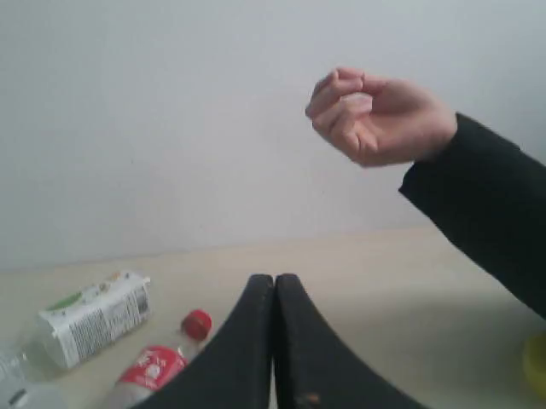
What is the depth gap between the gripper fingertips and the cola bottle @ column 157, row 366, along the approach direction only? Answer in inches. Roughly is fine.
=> 8 inches.
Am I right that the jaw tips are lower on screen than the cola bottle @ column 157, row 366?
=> No.
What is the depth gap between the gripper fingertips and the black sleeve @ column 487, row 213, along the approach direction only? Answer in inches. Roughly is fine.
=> 8 inches.
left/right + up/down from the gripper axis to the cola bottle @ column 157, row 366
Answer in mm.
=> 99 millimeters to the left, 204 millimeters down.
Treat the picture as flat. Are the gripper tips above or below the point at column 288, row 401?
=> Above.
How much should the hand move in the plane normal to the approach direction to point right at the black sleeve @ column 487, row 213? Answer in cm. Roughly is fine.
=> 17 centimeters to the right, 6 centimeters down.
